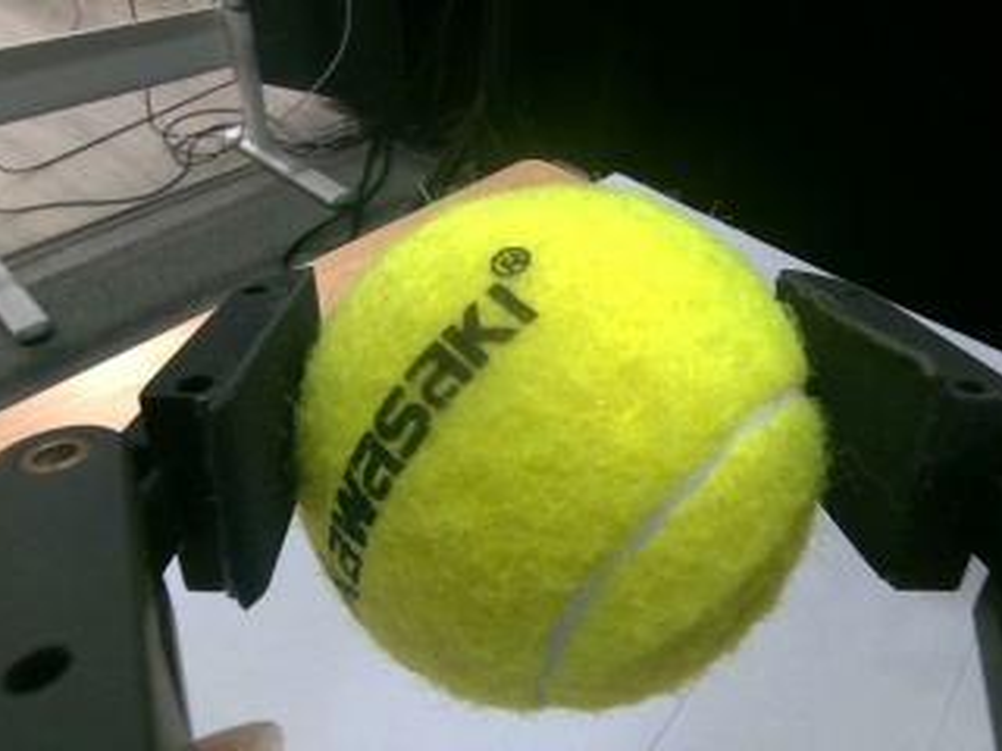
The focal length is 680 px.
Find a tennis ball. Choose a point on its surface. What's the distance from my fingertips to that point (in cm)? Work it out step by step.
Where the fingertips would meet: at (530, 346), depth ≈ 10.8 cm
Tennis ball: at (562, 430), depth ≈ 7.0 cm
Ahead = object depth - fingertip depth = 7.0 - 10.8 = -3.8 cm
Right of the fingertips ≈ 0.2 cm
Down from the fingertips ≈ 1.0 cm
Distance = √(ahead² + right² + down²) = √((-3.8)² + 0.2² + 1.0²) = 3.9 cm
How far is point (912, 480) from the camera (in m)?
0.081
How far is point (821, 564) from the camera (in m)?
0.362
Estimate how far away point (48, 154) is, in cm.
192.0
